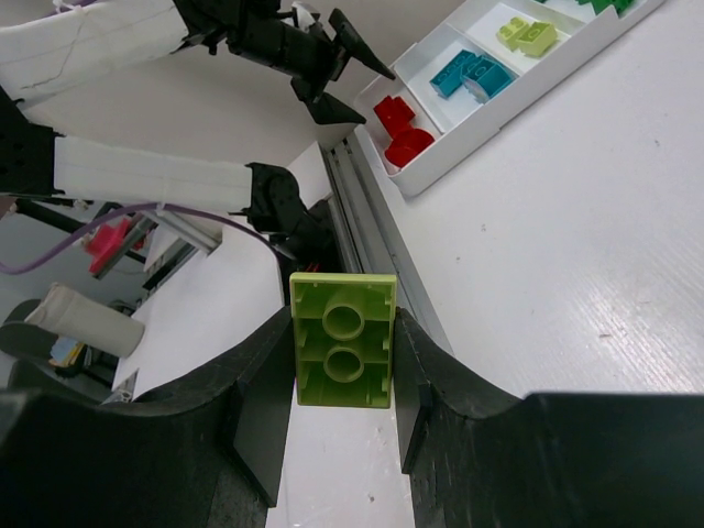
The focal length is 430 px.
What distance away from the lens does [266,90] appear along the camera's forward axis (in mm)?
739

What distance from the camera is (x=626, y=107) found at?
397 mm

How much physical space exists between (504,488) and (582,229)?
14.41 inches

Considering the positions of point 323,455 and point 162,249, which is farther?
point 162,249

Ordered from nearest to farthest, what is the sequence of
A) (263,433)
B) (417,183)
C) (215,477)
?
(215,477), (263,433), (417,183)

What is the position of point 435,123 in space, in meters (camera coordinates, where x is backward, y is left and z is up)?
(-0.582, -0.099, 0.185)

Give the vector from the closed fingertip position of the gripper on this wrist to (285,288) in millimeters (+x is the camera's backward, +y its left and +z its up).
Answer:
(-471, 103, -21)

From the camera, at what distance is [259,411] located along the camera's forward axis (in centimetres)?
9.0

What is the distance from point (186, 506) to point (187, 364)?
693mm

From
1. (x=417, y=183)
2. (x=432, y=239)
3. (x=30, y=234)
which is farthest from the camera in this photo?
(x=30, y=234)

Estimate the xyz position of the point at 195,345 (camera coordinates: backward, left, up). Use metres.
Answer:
(-0.708, 0.274, -0.140)

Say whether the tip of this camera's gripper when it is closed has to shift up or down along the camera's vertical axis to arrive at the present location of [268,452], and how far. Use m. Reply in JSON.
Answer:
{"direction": "down", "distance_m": 0.025}

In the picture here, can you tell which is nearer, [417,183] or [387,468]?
[387,468]

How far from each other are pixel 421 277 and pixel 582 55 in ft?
0.96

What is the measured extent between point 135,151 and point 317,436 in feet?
1.11

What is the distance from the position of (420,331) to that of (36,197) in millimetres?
414

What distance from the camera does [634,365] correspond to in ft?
0.93

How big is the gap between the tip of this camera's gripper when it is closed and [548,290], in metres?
0.26

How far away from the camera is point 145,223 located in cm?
133.6

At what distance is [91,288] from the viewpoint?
2527mm

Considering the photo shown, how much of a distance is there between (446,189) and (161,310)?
0.67 meters

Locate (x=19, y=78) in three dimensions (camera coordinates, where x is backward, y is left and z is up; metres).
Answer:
(-0.361, 0.289, 0.154)

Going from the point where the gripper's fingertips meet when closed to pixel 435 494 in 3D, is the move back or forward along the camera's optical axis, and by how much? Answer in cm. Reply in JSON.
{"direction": "back", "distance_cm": 8.2}

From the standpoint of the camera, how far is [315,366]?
0.14 m

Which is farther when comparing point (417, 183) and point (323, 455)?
point (417, 183)

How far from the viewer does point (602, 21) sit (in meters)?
0.44

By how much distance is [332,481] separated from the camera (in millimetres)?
386
